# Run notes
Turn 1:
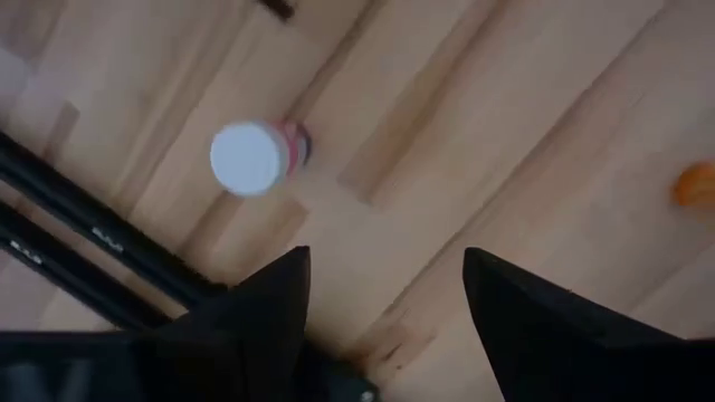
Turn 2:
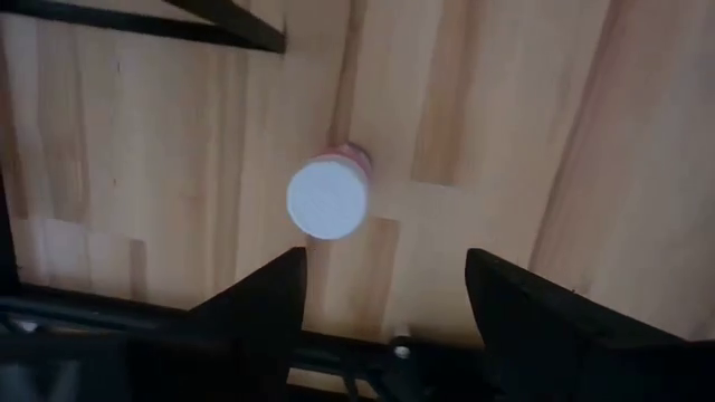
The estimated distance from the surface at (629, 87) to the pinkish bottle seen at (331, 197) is 19.4 centimetres.
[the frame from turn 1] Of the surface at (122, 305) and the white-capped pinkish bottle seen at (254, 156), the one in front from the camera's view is the white-capped pinkish bottle seen at (254, 156).
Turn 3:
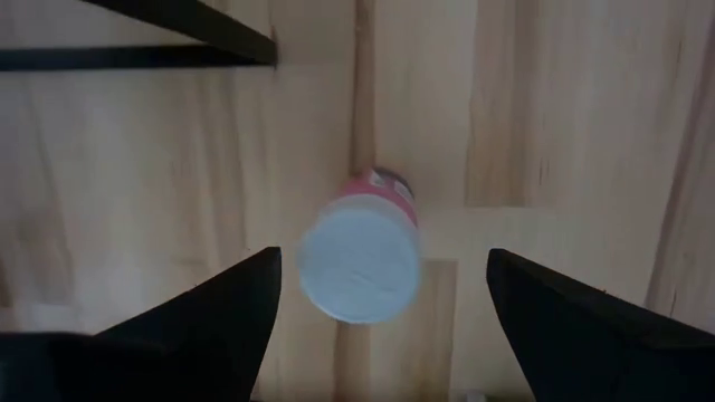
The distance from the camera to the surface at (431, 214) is 18.1 centimetres.
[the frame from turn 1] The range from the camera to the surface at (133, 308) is 28.6 centimetres.
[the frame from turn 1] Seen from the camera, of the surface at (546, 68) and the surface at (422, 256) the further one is the surface at (422, 256).
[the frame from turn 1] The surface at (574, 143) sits 24.0 centimetres from the camera.
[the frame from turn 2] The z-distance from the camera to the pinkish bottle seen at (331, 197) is 16.4 centimetres.
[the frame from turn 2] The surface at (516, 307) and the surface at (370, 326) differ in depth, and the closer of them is the surface at (516, 307).
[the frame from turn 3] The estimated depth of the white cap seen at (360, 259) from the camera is 10.4 centimetres.
